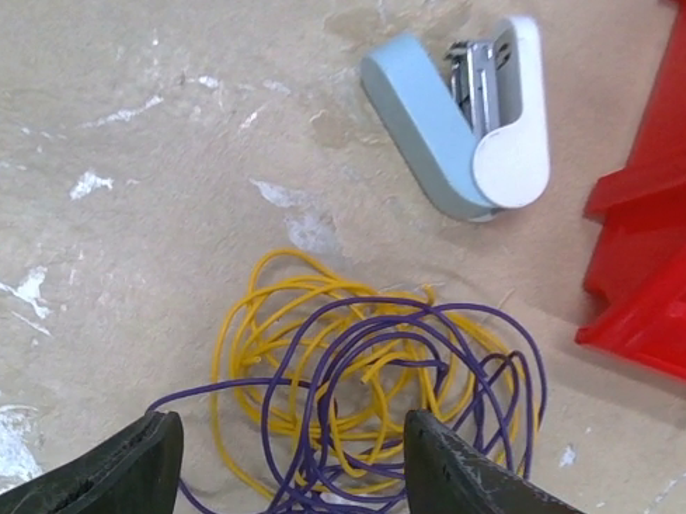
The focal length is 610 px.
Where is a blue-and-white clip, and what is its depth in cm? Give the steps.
Pixel: (472, 134)
Edges: (392, 136), (544, 111)
Apparent span = sqrt((544 - 392)^2 + (136 - 111)^2) = 154 px
Physical span: about 4.9 cm
Depth = focal length * physical span / apparent span = 610 * 4.9 / 154 = 19.4 cm
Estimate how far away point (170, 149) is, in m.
0.197
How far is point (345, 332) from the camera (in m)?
0.191
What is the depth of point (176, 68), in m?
0.198
